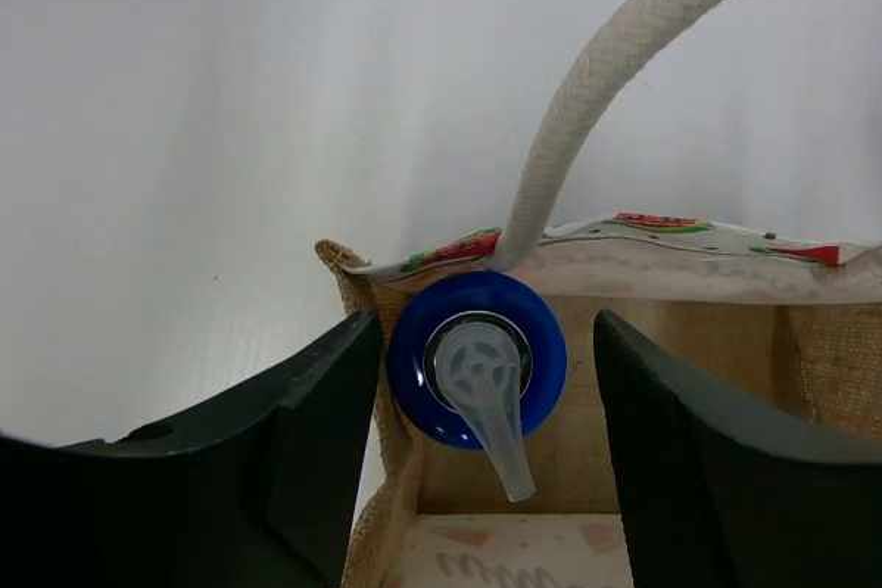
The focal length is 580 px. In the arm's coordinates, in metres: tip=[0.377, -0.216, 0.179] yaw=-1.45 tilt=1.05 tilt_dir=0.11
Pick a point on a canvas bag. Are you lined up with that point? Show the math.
Canvas bag: pixel (826, 330)
Going straight down, the gripper lands at: (482, 325)
Error right in the image ≈ 0.154 m
Error up in the image ≈ 0.004 m
Image right, in the arm's axes = (cos(yaw), sin(yaw)) = (cos(-1.45), sin(-1.45)) = (0.121, -0.993)
Image up, in the arm's axes = (-sin(yaw), cos(yaw)) = (0.993, 0.121)
Move = error right × image right + error up × image up = 0.154 × (0.121, -0.993) + 0.004 × (0.993, 0.121) = (0.023, -0.152) m
New position = tip + move = (0.377, -0.216) + (0.023, -0.152) = (0.400, -0.368) m
Distance to move = √(0.023² + (-0.152)²) = 0.154 m
Lined up (within 0.02 m)? 0.154 ≥ 0.02, so no
